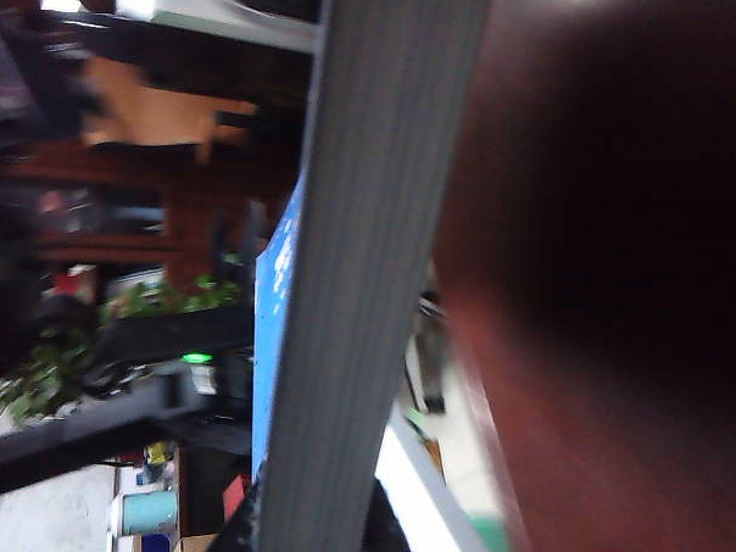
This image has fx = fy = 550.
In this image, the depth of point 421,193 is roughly 68 millimeters.
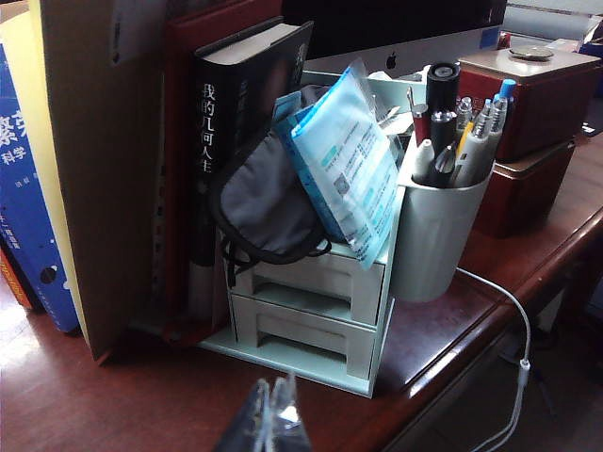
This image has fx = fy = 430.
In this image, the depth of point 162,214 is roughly 349 millimeters.
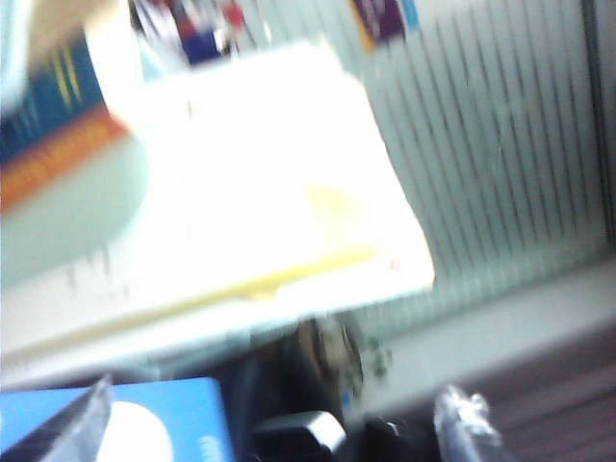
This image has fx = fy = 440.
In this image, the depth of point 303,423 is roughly 360 millimeters.
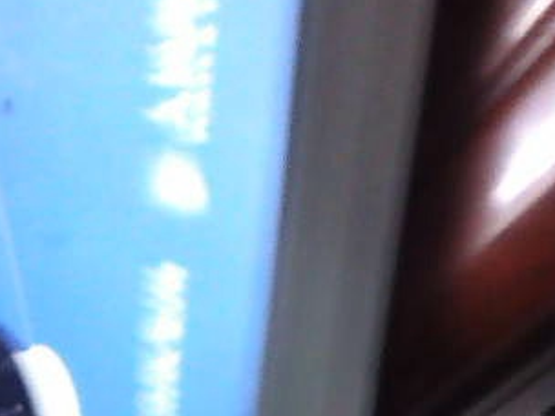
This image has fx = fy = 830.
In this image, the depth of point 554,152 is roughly 74 millimeters.
